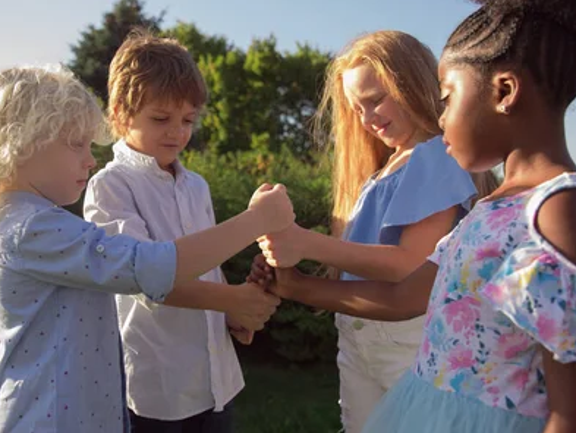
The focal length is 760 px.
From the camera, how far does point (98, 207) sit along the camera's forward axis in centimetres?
242

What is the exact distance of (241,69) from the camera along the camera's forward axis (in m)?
21.1

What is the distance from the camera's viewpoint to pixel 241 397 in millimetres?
6083

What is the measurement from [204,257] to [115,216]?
0.51 metres

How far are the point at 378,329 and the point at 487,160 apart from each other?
103 centimetres

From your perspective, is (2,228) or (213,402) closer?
(2,228)

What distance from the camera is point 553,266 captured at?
1.29 meters

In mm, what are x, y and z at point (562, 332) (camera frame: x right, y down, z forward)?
(451, 190, 1272)

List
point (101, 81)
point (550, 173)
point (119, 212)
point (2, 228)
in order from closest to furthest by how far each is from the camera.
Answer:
point (550, 173)
point (2, 228)
point (119, 212)
point (101, 81)

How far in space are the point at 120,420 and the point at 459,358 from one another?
1052mm

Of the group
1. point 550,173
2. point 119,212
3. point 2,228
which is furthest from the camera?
point 119,212

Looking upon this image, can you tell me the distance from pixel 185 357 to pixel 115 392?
1.35ft

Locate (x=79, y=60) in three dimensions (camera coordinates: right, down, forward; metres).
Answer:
(-5.94, -4.43, 21.53)

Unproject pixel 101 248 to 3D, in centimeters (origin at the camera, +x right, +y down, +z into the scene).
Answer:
(-47, 8, 191)

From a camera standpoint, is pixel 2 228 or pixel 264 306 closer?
pixel 2 228

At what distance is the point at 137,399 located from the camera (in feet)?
8.03

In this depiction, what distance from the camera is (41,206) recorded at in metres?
1.97

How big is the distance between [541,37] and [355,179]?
1.40 m

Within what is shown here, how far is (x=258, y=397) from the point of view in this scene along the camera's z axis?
608 centimetres

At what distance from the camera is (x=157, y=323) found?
2.50 m

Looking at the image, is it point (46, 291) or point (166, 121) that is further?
point (166, 121)

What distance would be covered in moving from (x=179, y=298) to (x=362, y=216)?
0.67m

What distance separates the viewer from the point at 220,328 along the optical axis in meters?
2.63
